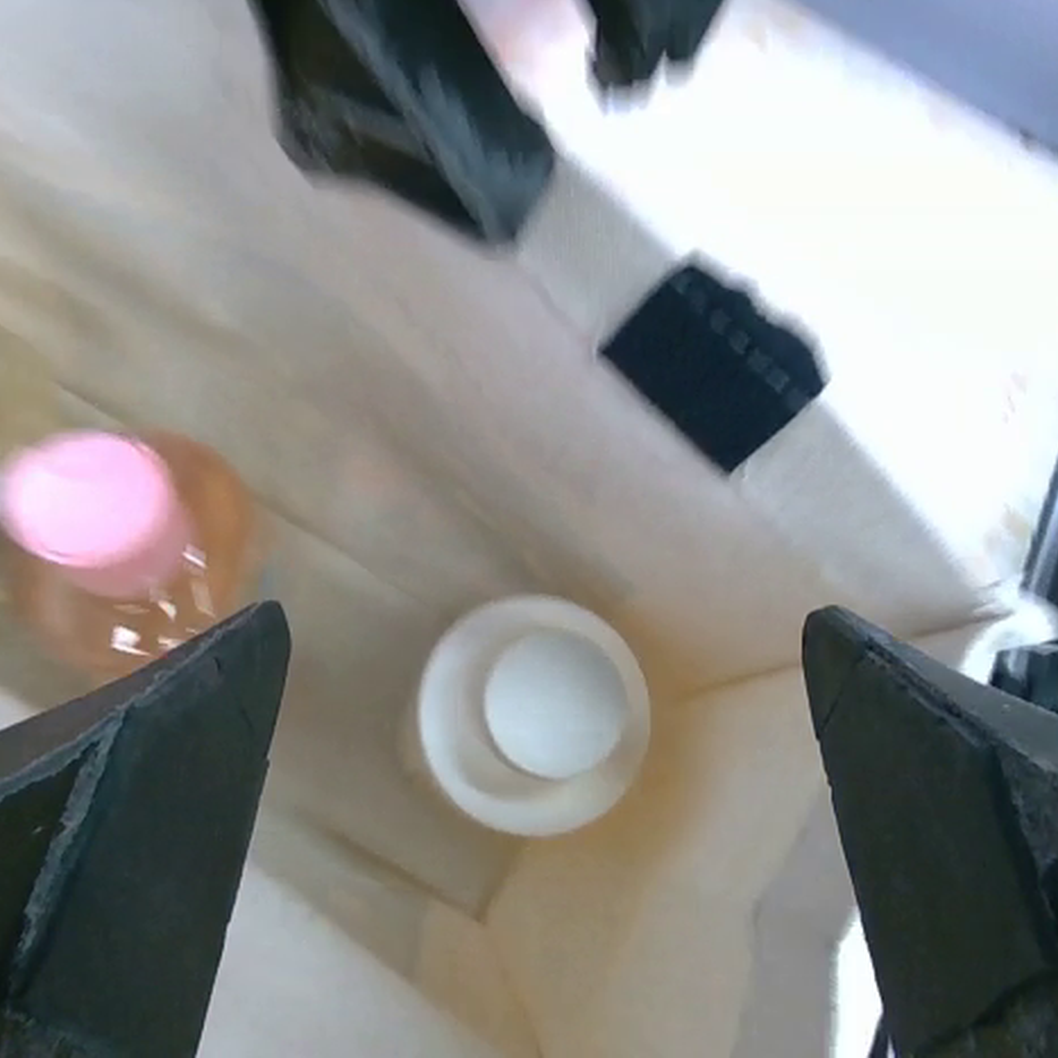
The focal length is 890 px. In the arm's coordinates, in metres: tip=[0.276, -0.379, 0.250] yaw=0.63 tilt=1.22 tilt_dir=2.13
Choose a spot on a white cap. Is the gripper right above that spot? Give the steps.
White cap: pixel (526, 730)
Spot straight below the gripper: (493, 702)
Gap right in the image ≈ 0.009 m
Gap up in the image ≈ -0.008 m
Image right, in the arm's axes = (cos(yaw), sin(yaw)) = (cos(0.63), sin(0.63)) = (0.808, 0.589)
Image up, in the arm's axes = (-sin(yaw), cos(yaw)) = (-0.589, 0.808)
Move = gap right · image right + gap up · image up = 0.009 · (0.808, 0.589) + (-0.008) · (-0.589, 0.808) = (0.012, -0.001) m
Goal = tip + move = (0.276, -0.379) + (0.012, -0.001) = (0.288, -0.380) m
Distance to move = √(0.012² + (-0.001)²) = 0.012 m
Lined up (within 0.02 m)? 0.012 < 0.02, so yes
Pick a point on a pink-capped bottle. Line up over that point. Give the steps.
Pink-capped bottle: pixel (134, 531)
Spot straight below the gripper: (493, 702)
Gap right in the image ≈ -0.080 m
Gap up in the image ≈ 0.026 m
Image right, in the arm's axes = (cos(yaw), sin(yaw)) = (cos(0.63), sin(0.63)) = (0.808, 0.589)
Image up, in the arm's axes = (-sin(yaw), cos(yaw)) = (-0.589, 0.808)
Move = gap right · image right + gap up · image up = -0.080 · (0.808, 0.589) + 0.026 · (-0.589, 0.808) = (-0.080, -0.026) m
Goal = tip + move = (0.276, -0.379) + (-0.080, -0.026) = (0.196, -0.405) m
Distance to move = √((-0.080)² + (-0.026)²) = 0.084 m
Already lined up (within 0.02 m)? 0.084 ≥ 0.02, so no
